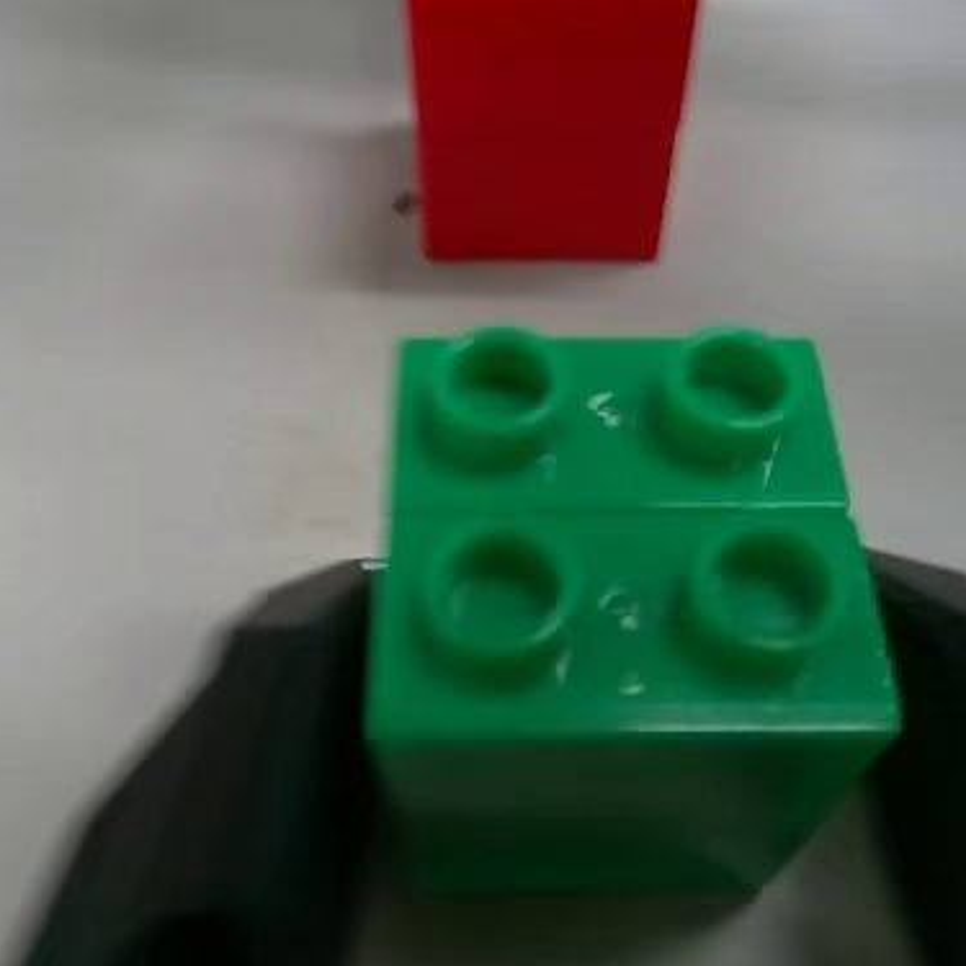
To pick up the green cube, how wide is it across? Give it in mm. Answer: 36 millimetres
